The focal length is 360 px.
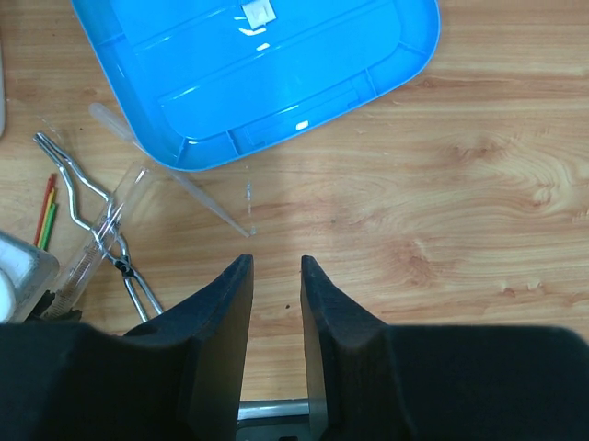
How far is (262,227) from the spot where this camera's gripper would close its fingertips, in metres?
0.141

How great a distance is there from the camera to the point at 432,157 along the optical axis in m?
0.286

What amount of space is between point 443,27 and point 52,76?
12.00 inches

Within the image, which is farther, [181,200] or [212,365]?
[181,200]

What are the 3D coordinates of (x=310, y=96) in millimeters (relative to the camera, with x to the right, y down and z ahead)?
(14, -93, 272)

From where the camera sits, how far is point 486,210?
0.291 metres

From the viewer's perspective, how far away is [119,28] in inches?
10.41

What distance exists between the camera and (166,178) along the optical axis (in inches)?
11.14

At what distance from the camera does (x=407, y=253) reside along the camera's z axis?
0.293m

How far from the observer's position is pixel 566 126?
0.938ft

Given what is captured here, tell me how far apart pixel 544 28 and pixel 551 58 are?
23mm

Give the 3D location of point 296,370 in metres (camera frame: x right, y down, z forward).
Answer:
(0.004, 0.129, 0.300)

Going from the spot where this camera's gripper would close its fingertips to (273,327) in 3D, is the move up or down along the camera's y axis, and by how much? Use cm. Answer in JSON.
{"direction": "down", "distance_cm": 7.1}

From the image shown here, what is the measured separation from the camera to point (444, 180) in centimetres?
28.8

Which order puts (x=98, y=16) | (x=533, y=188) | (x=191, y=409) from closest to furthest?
(x=191, y=409), (x=98, y=16), (x=533, y=188)

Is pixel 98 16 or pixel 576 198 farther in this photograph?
pixel 576 198

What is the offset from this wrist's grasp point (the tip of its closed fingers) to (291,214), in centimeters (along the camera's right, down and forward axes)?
(0.6, -2.3, 13.9)

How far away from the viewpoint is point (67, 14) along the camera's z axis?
10.59 inches

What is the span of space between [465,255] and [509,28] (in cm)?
18.3

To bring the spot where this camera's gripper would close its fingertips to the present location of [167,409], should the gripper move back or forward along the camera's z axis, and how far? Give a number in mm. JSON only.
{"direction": "back", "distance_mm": 93}

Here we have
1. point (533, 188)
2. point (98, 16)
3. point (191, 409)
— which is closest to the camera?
point (191, 409)

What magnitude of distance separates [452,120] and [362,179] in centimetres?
8.6

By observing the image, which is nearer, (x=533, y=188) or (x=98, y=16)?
(x=98, y=16)

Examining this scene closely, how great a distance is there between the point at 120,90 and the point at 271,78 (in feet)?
0.374

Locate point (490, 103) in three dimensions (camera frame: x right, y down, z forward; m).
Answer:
(0.159, -0.092, 0.283)

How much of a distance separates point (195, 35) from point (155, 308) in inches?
8.49

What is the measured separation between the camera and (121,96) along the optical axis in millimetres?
266
